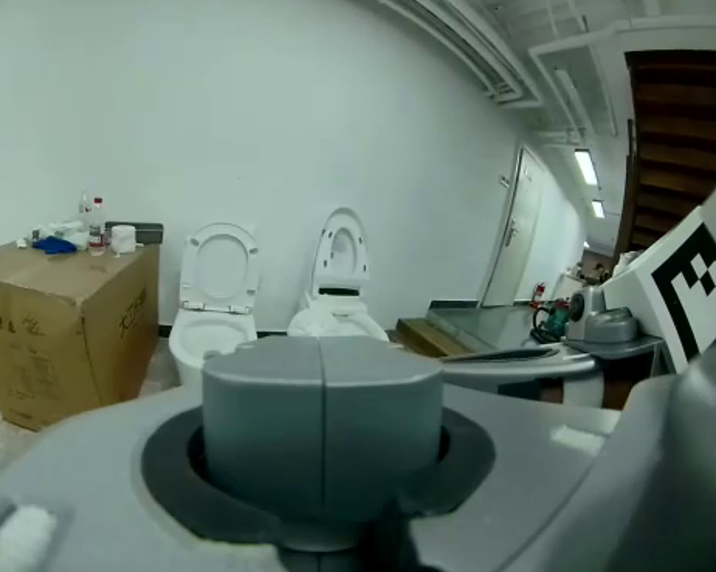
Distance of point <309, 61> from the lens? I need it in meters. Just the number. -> 1.01
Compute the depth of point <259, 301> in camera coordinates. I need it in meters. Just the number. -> 1.41
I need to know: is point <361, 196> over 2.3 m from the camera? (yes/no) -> no
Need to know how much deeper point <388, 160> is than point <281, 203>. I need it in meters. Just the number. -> 0.27
